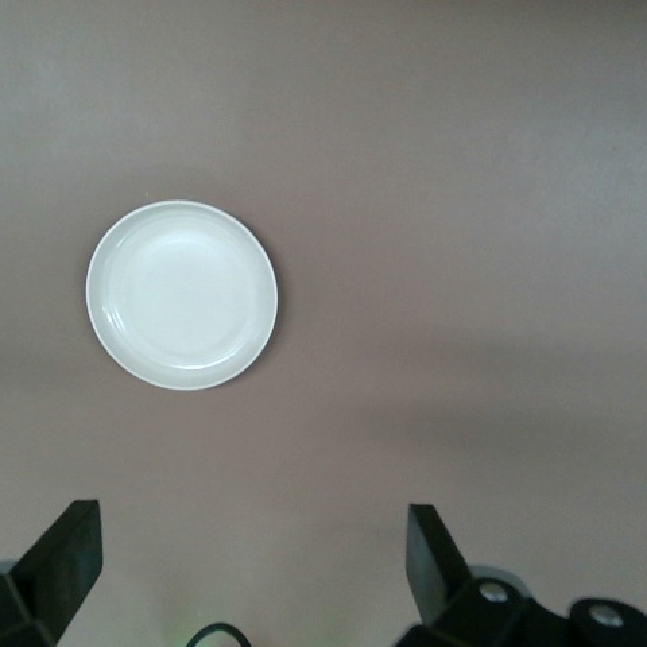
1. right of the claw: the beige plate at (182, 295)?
no
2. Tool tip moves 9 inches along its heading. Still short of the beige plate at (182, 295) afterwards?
yes
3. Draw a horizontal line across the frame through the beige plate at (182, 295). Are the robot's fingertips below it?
yes
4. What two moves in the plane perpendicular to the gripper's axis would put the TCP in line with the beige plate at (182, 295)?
left: 4.1 inches / up: 1.8 inches
